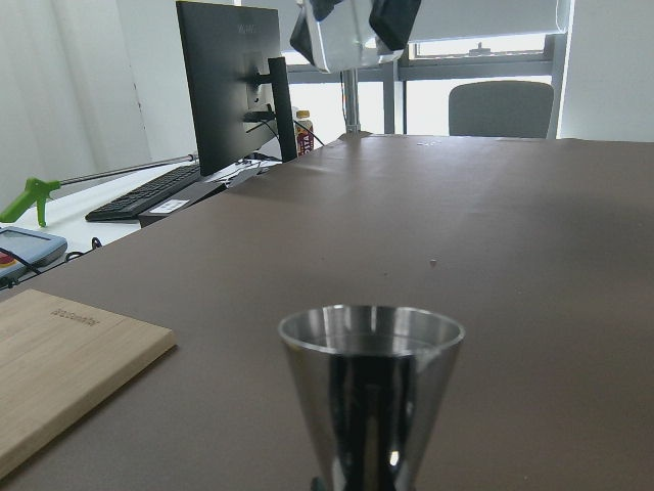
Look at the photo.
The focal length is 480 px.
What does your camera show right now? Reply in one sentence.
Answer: A shiny metal cup with a flared rim is in front of me at a large brown table, with a wooden board to the left and a monitor, keyboard and grey chair further back.
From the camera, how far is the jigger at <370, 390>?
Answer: 4.1 inches
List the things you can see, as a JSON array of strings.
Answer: ["shiny metal cup", "wooden board", "brown table", "black monitor", "black keyboard", "green-handled tool with a long rod", "grey-blue device with a red button", "bottle", "grey chair", "window", "clear object with dark parts at the top"]
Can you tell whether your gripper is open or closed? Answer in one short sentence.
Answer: No, too little of my gripper is in view to tell.
